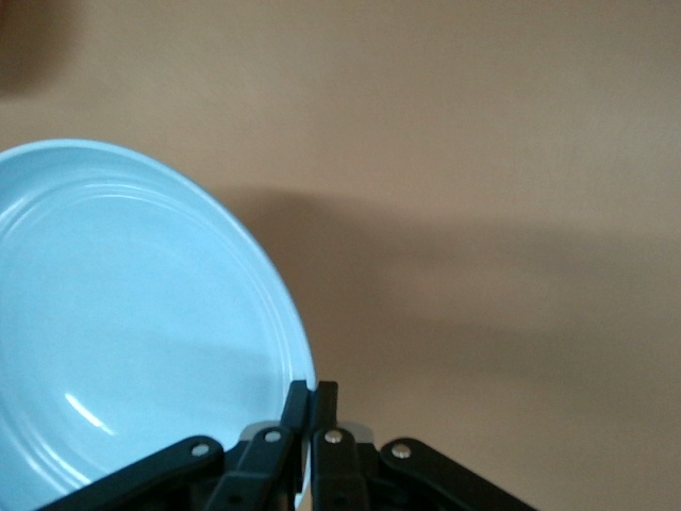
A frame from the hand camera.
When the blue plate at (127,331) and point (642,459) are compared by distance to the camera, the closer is the blue plate at (127,331).
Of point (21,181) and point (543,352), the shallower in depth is point (21,181).
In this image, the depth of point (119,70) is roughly 28.4 centimeters.
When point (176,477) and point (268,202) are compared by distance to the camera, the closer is point (176,477).
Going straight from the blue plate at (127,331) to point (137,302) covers 1.6 centimeters.
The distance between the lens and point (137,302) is 19.4 centimeters.
